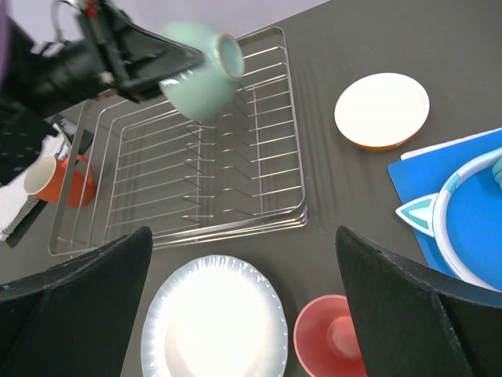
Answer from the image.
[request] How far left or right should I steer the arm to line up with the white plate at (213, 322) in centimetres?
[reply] Left 4.7cm
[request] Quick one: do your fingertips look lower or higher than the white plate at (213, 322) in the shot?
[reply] Higher
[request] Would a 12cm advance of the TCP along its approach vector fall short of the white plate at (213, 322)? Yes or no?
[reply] No
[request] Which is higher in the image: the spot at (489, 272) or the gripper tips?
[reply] The gripper tips
